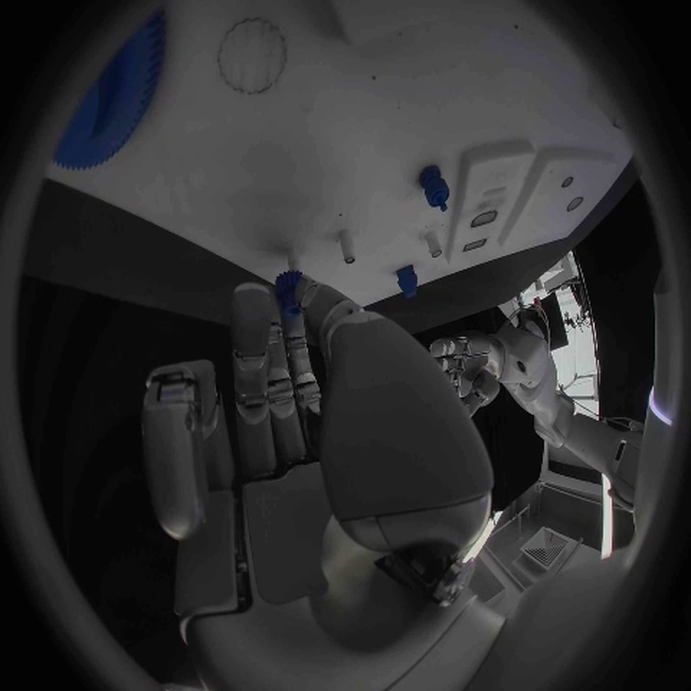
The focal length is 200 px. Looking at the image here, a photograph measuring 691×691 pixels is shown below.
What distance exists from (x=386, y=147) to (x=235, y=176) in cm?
7.3

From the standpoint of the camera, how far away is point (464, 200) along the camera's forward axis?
0.102 meters

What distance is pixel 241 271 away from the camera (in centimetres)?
13.2

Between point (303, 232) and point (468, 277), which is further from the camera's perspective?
point (468, 277)

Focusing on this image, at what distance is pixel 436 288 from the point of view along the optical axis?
0.270 m

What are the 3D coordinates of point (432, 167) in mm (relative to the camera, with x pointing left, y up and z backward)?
(-52, 81, -86)

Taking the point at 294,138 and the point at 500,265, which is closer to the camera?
the point at 294,138

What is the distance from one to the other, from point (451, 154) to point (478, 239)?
9.6 cm

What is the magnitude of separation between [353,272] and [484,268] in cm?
20.5

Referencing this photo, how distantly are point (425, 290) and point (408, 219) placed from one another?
0.160 m

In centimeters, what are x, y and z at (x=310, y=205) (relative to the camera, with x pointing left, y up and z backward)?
(1.8, 6.4, -9.9)

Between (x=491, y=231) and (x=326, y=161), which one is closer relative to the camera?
(x=326, y=161)

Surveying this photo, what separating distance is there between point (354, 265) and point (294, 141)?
0.112 meters

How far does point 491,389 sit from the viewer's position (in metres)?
0.211

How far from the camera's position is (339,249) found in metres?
0.145

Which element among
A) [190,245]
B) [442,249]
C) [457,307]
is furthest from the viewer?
[457,307]

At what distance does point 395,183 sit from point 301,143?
5.8 cm

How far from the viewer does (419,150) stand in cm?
7.7

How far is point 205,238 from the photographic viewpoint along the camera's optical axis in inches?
3.63

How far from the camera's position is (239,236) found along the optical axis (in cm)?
10.2

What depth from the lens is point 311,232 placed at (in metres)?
0.120

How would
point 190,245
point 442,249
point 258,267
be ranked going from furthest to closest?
point 442,249
point 258,267
point 190,245

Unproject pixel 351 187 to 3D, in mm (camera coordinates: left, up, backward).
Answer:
(-6, 70, -95)
